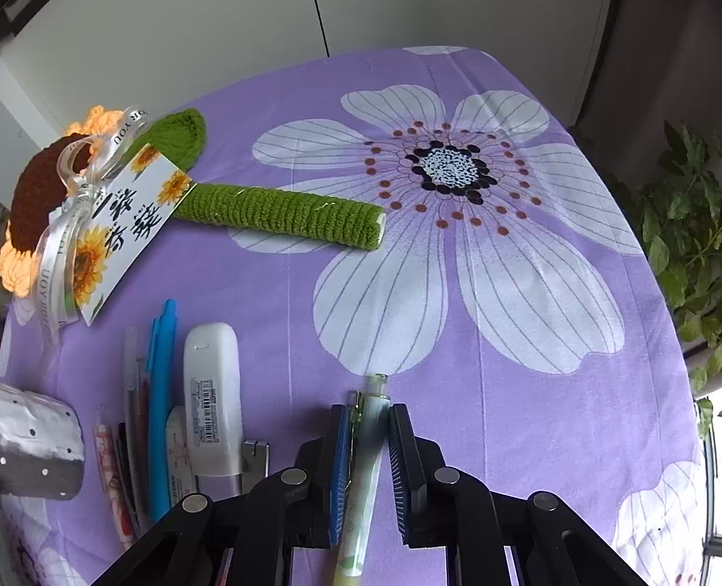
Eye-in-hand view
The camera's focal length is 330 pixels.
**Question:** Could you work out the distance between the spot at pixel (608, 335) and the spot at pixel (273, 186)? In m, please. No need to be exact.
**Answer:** 0.21 metres

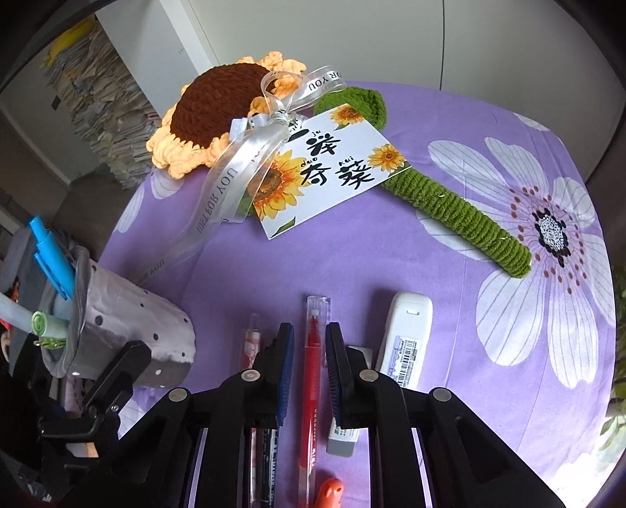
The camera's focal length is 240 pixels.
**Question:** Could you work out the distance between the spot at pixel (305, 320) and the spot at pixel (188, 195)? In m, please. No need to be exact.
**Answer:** 0.18 metres

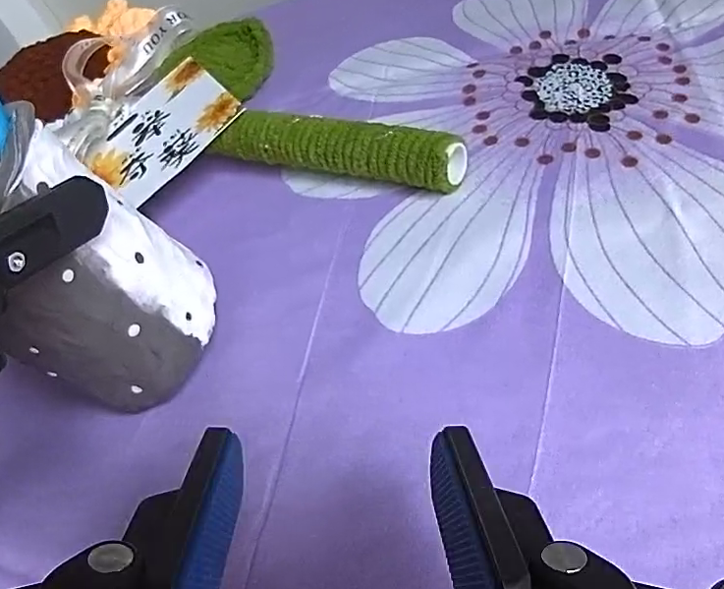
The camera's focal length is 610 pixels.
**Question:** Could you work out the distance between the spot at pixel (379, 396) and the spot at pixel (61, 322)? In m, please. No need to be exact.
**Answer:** 0.10 metres

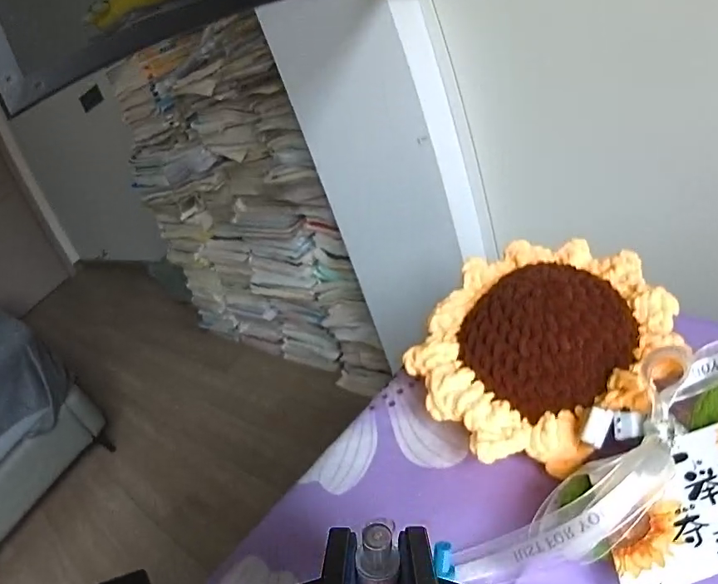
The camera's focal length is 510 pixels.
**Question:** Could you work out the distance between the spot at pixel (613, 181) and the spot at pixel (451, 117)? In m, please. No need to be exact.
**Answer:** 0.23 metres

